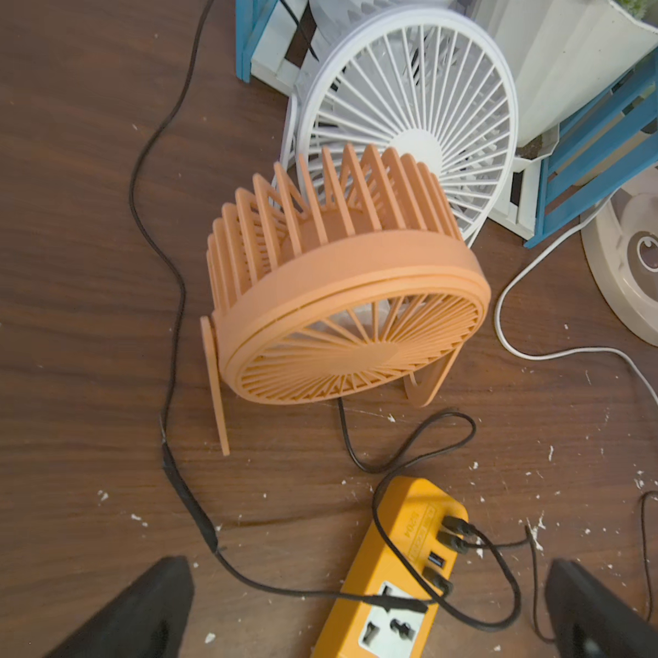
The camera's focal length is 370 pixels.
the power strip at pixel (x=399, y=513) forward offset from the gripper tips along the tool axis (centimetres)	10.6
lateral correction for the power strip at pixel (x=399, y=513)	right
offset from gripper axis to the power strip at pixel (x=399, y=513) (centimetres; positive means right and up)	2.3, -10.8
